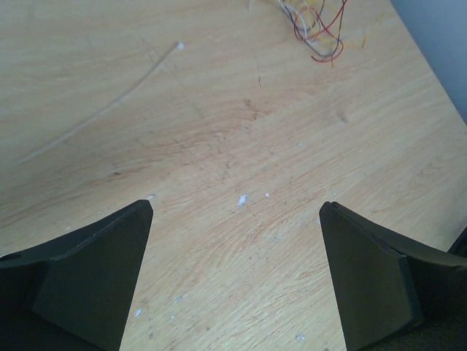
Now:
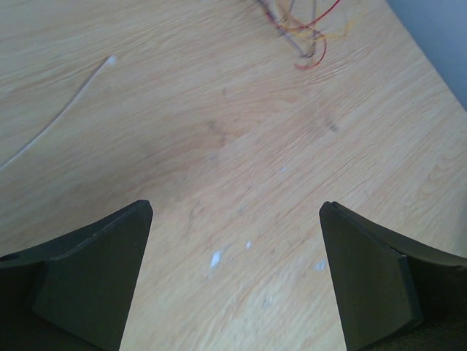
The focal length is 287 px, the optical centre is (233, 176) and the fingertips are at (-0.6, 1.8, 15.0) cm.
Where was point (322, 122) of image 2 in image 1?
[335, 113]
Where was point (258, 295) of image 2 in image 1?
[271, 232]
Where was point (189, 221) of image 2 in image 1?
[225, 169]
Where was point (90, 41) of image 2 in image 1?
[166, 30]
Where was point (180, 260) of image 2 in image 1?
[217, 195]
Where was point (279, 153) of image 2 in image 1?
[298, 131]
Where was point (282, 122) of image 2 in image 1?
[302, 108]
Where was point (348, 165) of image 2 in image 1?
[352, 150]
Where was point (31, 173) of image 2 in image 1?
[121, 117]
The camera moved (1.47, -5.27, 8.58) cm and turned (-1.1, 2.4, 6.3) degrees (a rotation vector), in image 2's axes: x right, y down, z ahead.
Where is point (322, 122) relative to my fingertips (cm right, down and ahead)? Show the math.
In image 1: (335, 113)
Lens distortion: small
Without the rotation = (335, 113) rotated by (1.1, -2.4, -6.3) degrees = (314, 98)
Shift in y = 98 − 122 = -24 px
Pixels from centre = 98 − 176 = -78 px
Depth = (focal length × move down − pixels from centre × move ahead) / shift = (287 × (-5.27) − (-78) × 8.58) / (-24) = (-1512.49 − (-669.24)) / (-24) = -843.25 / (-24) = 35.1 cm
Right of the camera = (x − centre x) × depth / focal length = (322 − 233) × 35.1 / 287 = 10.9 cm
Down from the camera = (y − centre y) × depth / focal length = (122 − 176) × 35.1 / 287 = -6.6 cm
Offset = (right, down, depth) − fingertips = (10.9, -6.6, 35.1) − (-0.6, 1.8, 15.0) = (11.5, -8.4, 20.1) cm
Is that point where the fingertips would close? no
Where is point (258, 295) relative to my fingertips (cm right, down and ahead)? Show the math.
In image 1: (271, 232)
Lens distortion: small
Without the rotation = (271, 232) rotated by (1.1, -2.4, -6.3) degrees = (264, 222)
Shift in y = 222 − 295 = -73 px
Pixels from centre = 222 − 176 = 46 px
Depth = (focal length × move down − pixels from centre × move ahead) / shift = (287 × (-5.27) − 46 × 8.58) / (-73) = (-1512.49 − 394.68) / (-73) = -1907.17 / (-73) = 26.1 cm
Right of the camera = (x − centre x) × depth / focal length = (258 − 233) × 26.1 / 287 = 2.3 cm
Down from the camera = (y − centre y) × depth / focal length = (295 − 176) × 26.1 / 287 = 10.8 cm
Offset = (right, down, depth) − fingertips = (2.3, 10.8, 26.1) − (-0.6, 1.8, 15.0) = (2.9, 9.0, 11.1) cm
Is that point where the fingertips would close? no
